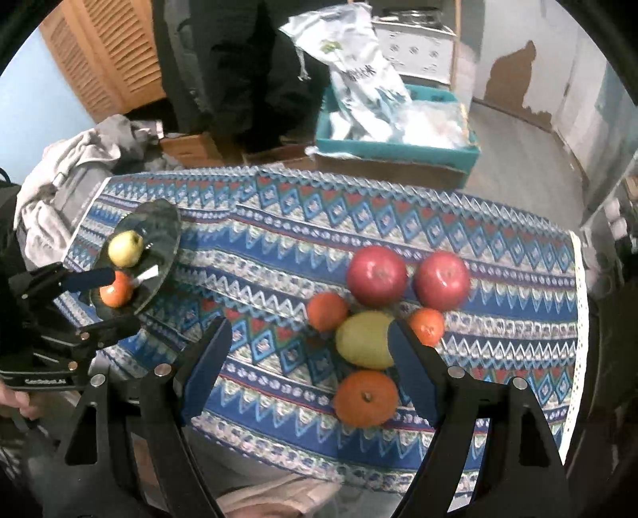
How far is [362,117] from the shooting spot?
0.470 metres

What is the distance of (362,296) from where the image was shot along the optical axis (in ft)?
0.862

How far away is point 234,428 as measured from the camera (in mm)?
225

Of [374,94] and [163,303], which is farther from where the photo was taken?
[374,94]

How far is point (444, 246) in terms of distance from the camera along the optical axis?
30.5cm

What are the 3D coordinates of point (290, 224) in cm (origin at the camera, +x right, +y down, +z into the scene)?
(-2.5, -4.7, 35.0)

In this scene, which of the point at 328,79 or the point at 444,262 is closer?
the point at 444,262

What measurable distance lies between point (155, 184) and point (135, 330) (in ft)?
1.454

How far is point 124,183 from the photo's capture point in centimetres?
48.9

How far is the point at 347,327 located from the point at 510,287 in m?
0.250

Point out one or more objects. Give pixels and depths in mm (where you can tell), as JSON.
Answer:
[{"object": "orange", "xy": [366, 399], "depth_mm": 196}, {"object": "glass plate", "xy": [160, 223]}]

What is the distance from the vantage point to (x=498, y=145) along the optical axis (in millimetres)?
864

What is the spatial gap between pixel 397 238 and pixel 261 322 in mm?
212

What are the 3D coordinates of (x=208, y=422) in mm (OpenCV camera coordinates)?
(-120, 198, 229)

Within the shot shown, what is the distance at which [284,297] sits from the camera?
1.013 feet

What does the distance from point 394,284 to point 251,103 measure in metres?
0.576

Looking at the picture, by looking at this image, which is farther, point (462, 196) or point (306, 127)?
point (306, 127)

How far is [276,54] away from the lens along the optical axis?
18.16 inches
